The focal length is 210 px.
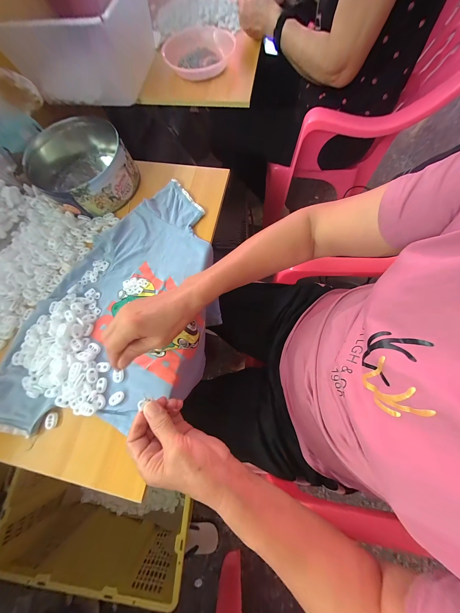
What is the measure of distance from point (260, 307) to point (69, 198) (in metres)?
0.43

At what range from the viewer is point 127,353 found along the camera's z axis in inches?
10.35

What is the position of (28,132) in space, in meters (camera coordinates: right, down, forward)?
(-0.433, -0.376, 0.445)

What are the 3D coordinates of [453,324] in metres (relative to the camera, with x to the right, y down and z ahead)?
(0.181, 0.015, 0.167)

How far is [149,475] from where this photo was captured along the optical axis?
0.22m

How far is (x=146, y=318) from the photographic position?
24.5 centimetres

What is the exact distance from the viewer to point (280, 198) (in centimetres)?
86.8

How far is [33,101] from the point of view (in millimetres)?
412

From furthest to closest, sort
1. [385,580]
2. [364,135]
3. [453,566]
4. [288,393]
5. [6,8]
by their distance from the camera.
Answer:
[6,8] → [364,135] → [288,393] → [385,580] → [453,566]

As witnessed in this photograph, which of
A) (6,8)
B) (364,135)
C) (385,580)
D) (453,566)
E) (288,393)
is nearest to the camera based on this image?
(453,566)

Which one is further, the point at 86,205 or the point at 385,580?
the point at 86,205

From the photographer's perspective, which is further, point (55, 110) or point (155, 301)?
point (55, 110)

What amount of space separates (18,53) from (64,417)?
77.5 centimetres

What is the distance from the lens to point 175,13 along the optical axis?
0.68m

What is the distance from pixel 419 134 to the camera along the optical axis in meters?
1.04

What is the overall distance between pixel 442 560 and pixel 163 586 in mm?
662

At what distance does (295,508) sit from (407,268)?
29.6cm

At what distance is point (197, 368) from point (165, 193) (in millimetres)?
370

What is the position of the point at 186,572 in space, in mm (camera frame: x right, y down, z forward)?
(-136, 834, 648)

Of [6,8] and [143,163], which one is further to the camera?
[6,8]

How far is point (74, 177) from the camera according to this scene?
0.46 meters

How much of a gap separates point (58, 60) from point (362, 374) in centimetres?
83.8

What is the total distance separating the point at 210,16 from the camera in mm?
642
